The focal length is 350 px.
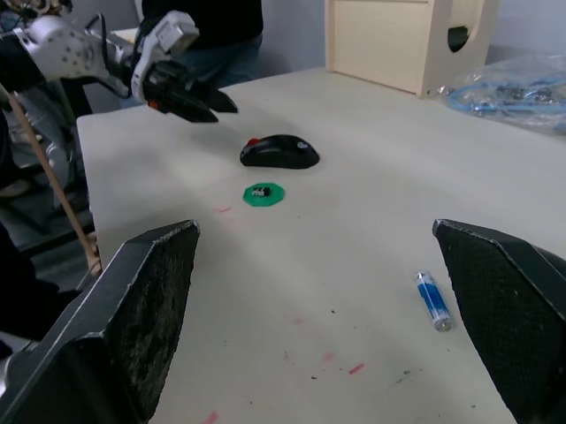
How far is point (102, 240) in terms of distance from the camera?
35.5cm

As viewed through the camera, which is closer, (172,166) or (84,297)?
(84,297)

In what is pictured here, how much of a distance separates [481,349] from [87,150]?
61.9 centimetres

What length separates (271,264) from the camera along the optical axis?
0.979ft

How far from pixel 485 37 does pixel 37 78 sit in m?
0.734

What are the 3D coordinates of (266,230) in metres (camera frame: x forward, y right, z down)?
(0.342, -0.013, 0.022)

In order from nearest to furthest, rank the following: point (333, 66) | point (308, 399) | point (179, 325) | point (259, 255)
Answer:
1. point (179, 325)
2. point (308, 399)
3. point (259, 255)
4. point (333, 66)

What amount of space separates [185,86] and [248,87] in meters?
0.406

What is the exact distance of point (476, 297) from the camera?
8.1 centimetres

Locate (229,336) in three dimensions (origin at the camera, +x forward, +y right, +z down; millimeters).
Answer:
(242, -36, 92)

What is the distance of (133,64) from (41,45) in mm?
99

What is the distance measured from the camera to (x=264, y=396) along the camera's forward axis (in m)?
0.205

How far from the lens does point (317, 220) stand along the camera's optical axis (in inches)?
13.64

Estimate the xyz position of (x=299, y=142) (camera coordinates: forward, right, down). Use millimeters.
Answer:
(458, 25, -87)

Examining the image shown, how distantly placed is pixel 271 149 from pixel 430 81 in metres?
0.366

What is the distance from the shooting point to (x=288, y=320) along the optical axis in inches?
9.79

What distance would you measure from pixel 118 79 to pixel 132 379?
476mm

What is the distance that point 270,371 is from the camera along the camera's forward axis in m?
0.218

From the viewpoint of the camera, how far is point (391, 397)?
19.5 cm

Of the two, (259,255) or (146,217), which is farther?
(146,217)

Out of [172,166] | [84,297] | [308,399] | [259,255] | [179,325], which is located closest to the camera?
[84,297]

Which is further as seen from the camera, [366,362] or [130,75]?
[130,75]

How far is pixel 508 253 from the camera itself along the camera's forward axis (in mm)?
70
